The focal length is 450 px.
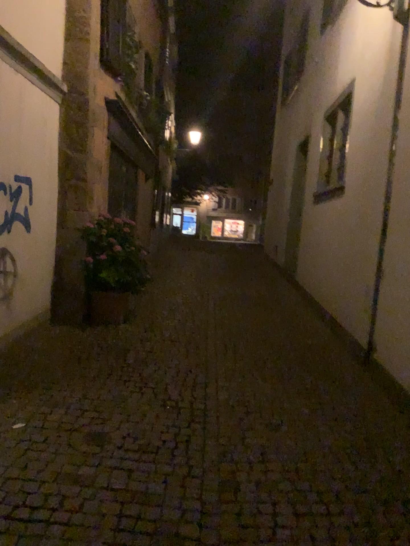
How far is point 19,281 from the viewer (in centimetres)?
440

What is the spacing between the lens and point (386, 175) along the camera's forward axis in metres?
4.27

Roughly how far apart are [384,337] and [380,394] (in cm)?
52

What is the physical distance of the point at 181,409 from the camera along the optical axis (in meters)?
3.51

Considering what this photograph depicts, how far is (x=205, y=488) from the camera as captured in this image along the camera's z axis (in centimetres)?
255

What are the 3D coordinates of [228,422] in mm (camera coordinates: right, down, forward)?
(179, 1148, 3346)

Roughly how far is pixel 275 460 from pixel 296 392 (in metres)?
1.12

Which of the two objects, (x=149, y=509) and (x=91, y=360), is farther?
(x=91, y=360)

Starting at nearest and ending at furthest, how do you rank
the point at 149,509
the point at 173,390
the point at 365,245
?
the point at 149,509
the point at 173,390
the point at 365,245

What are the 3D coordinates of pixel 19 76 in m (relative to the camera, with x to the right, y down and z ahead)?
(-1.60, -1.65, 3.92)

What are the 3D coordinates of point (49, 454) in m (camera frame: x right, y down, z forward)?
(-0.93, 1.12, 2.72)

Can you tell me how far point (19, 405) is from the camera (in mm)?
3279

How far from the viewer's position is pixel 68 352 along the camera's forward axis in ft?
14.4

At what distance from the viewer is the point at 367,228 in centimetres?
469

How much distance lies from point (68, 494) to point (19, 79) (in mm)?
3345

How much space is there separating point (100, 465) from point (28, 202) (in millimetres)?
2697

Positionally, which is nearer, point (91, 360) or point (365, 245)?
point (91, 360)

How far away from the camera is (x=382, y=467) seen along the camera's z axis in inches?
111

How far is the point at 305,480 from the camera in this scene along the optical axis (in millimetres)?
2652

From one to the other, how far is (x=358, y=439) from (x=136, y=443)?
152 centimetres

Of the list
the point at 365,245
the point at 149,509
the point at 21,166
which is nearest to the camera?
the point at 149,509

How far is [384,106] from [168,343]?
3313 mm
